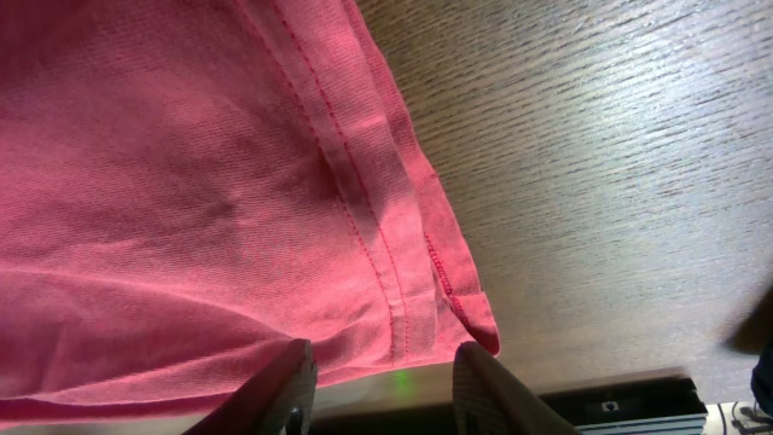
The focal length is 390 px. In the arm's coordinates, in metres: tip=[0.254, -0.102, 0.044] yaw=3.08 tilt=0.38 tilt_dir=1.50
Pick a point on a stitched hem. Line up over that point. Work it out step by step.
Stitched hem: at (399, 261)
Where the gripper would land: (384, 252)
Error right in the image: about 0.005 m
Error up in the image: about -0.007 m
Image right, in the arm's axes = (cos(yaw), sin(yaw)) = (cos(3.08), sin(3.08)) = (-0.998, 0.062)
Image up, in the arm's axes = (-sin(yaw), cos(yaw)) = (-0.062, -0.998)
Move = error right * image right + error up * image up = 0.005 * (-0.998, 0.062) + (-0.007) * (-0.062, -0.998) = (-0.005, 0.007) m
Target = tip + move = (0.254, -0.102) + (-0.005, 0.007) = (0.249, -0.095) m
Length of the move = sqrt((-0.005)^2 + 0.007^2) = 0.009 m
Already lined up (within 0.02 m)? 0.009 < 0.02, so yes
